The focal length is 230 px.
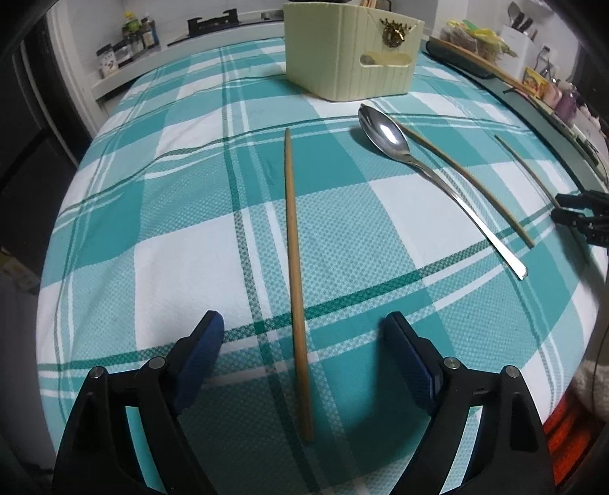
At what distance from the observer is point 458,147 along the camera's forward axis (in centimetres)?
19.8

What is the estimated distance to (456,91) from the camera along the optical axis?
0.996 ft

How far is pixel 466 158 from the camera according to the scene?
0.190 meters

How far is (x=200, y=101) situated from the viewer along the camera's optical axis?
0.808 ft

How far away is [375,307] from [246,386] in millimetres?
79

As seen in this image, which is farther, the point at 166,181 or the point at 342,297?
the point at 166,181

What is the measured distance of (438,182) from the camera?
16.5 cm

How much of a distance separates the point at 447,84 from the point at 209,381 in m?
0.578

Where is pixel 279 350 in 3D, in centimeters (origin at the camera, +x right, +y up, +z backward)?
(-1.1, -4.9, -10.9)

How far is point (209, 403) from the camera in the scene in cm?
9.4

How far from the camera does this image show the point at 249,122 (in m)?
0.209

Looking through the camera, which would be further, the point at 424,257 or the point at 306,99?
the point at 306,99

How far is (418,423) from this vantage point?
86mm

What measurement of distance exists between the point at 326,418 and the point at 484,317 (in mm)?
112

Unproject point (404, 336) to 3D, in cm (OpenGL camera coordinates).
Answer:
(4.4, -3.7, -9.0)

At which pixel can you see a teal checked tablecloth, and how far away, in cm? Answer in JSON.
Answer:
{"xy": [213, 213], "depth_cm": 15.2}

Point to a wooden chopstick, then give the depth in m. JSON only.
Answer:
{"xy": [295, 274], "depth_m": 0.129}

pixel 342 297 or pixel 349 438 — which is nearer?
pixel 349 438

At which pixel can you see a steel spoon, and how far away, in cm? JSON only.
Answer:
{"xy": [418, 163], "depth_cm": 17.3}

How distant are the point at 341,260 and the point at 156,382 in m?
0.111
